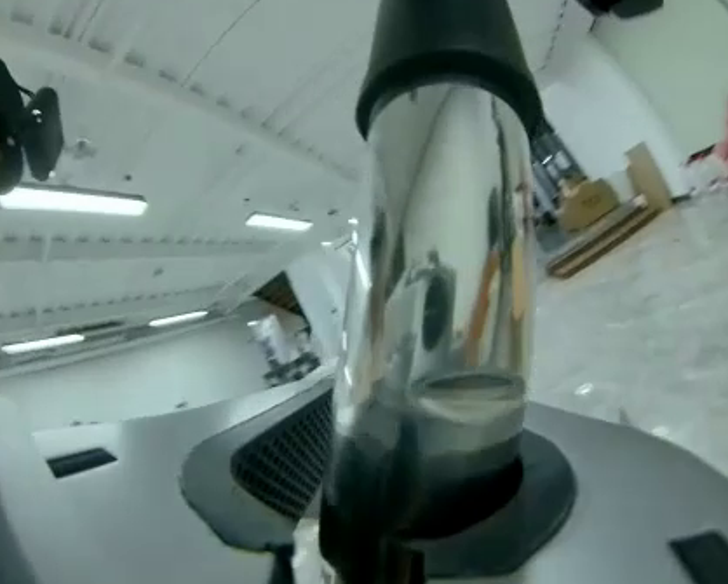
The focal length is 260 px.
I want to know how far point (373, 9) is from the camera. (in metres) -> 1.21 metres.
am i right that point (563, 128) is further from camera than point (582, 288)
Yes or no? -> Yes.
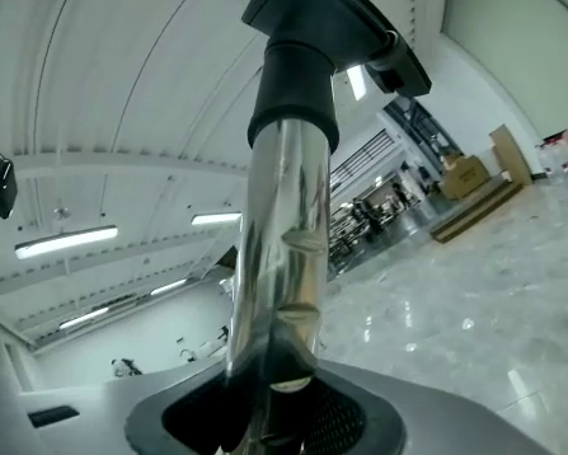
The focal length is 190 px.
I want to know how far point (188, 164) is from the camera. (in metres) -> 2.17 metres.
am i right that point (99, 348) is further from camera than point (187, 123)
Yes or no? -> Yes.
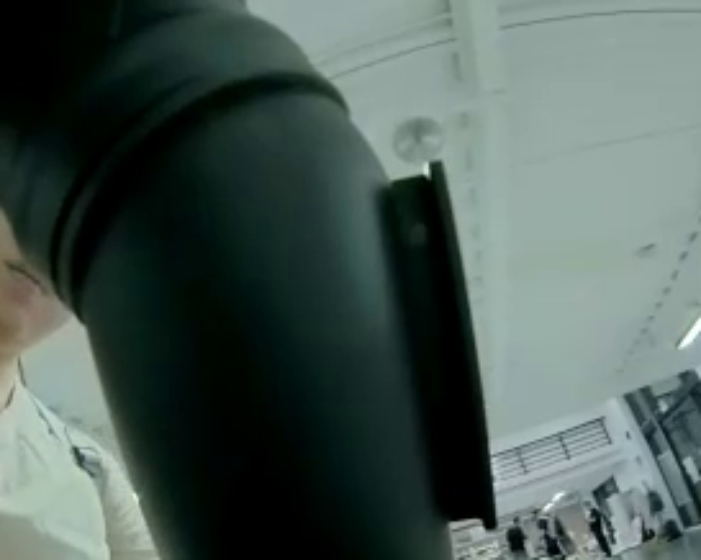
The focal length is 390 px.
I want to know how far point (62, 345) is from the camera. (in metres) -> 2.34 metres.
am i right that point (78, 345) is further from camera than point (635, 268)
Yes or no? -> No.
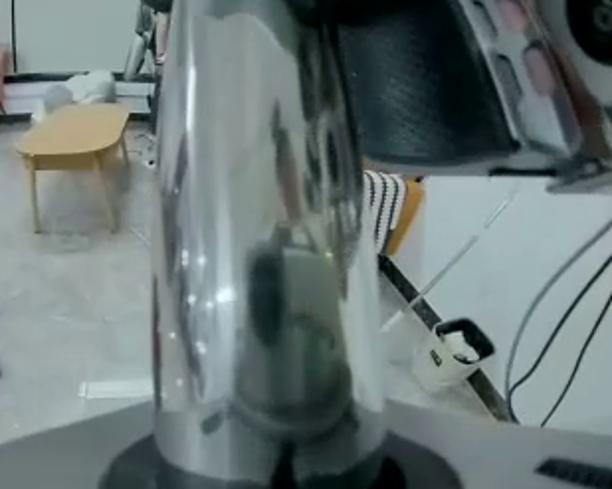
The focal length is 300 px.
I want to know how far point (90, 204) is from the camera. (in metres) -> 1.43 metres.
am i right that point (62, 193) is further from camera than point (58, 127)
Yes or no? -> Yes.
